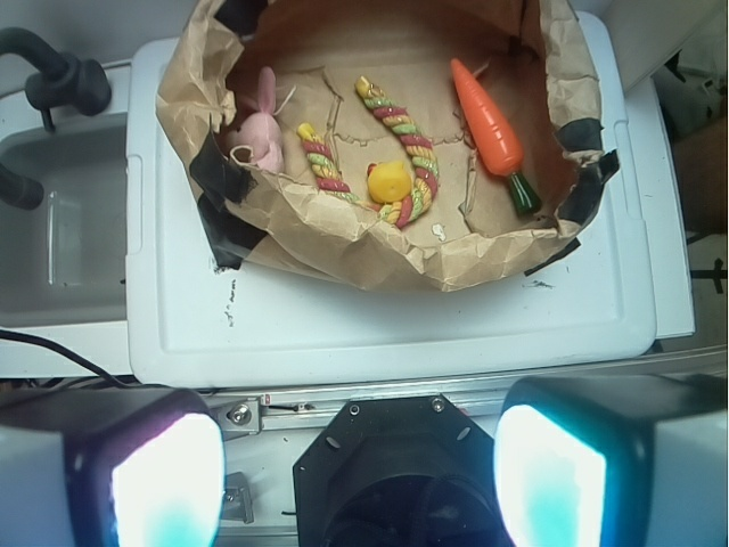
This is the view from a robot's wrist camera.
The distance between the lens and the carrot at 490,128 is 28 centimetres.
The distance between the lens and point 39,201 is 31 centimetres.
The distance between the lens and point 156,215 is 30 centimetres.
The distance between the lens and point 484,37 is 29 centimetres.
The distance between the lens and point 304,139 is 28 centimetres.
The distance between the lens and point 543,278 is 29 centimetres.
